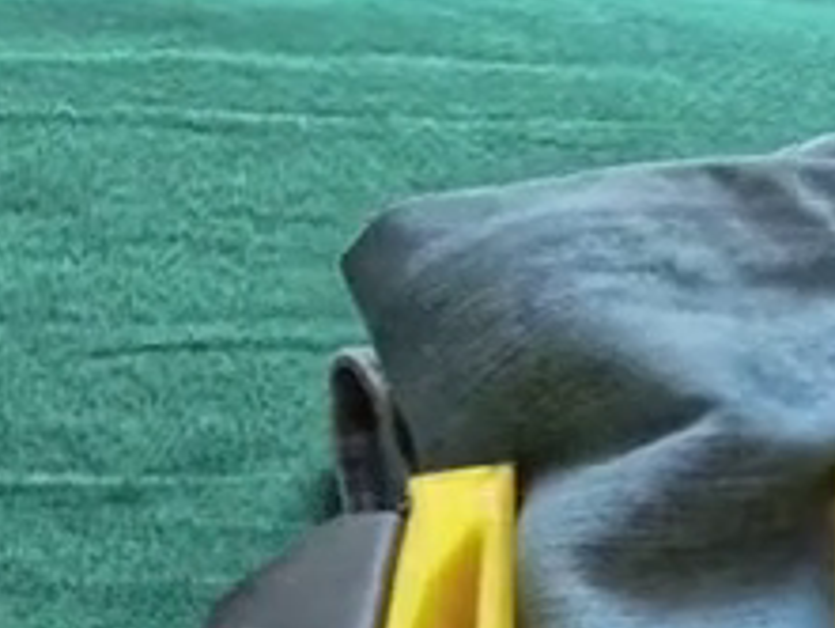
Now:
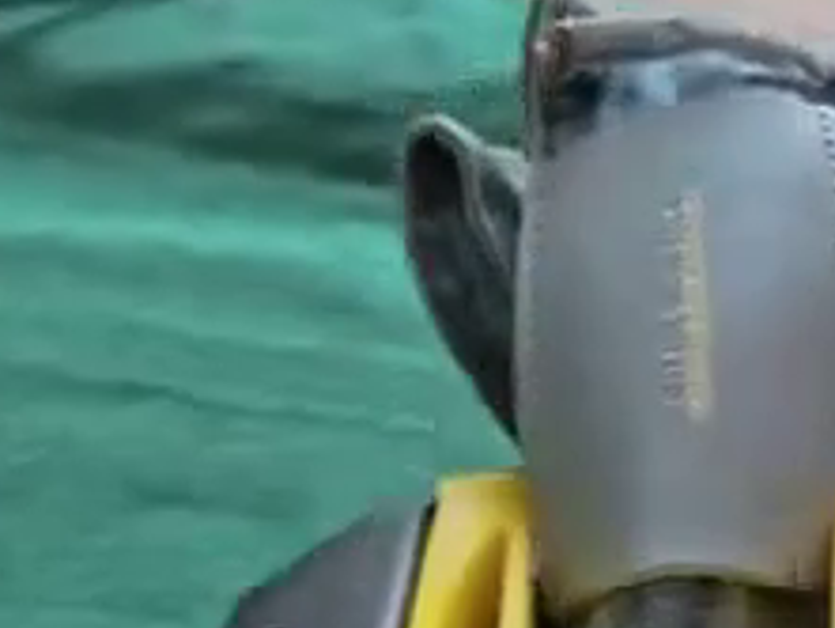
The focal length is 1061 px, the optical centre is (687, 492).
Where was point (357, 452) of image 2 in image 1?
[169, 148]
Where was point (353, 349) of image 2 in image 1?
[179, 54]
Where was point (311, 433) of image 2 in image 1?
[115, 132]
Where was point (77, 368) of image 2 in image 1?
out of view
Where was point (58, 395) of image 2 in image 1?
out of view
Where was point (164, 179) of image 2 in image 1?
out of view
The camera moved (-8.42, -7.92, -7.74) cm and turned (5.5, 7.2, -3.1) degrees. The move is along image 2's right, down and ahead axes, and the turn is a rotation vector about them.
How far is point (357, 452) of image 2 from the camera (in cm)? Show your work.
In image 1: (169, 148)
Lens distortion: too large to triangulate
Depth by eye ≈ 37.3 cm
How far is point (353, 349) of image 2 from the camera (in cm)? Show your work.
In image 1: (179, 54)
Lens distortion: too large to triangulate
Depth by eye ≈ 40.4 cm
